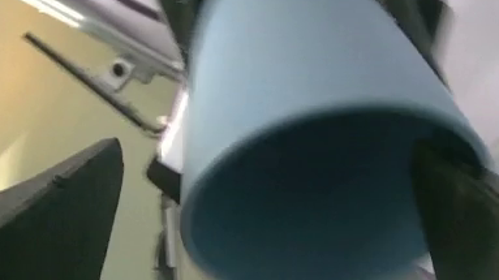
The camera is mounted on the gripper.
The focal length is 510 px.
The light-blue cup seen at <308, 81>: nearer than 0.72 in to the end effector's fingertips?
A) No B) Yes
A
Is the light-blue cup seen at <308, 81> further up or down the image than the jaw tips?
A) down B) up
B
